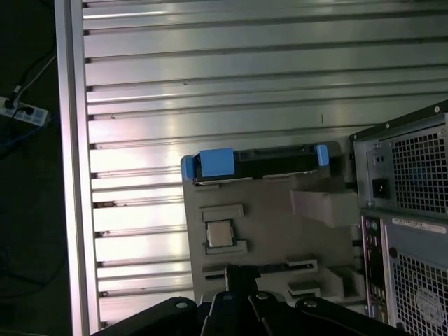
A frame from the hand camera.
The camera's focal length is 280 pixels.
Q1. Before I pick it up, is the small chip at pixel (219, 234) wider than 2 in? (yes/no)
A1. No.

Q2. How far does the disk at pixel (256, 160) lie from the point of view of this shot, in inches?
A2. The disk at pixel (256, 160) sits about 8.8 in away.

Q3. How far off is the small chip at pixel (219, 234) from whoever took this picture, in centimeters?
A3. Maybe 35.7 cm.

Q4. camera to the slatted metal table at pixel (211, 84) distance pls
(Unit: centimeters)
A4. It's 38.2 cm away.

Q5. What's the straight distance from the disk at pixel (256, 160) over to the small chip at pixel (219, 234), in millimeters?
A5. I get 163 mm.

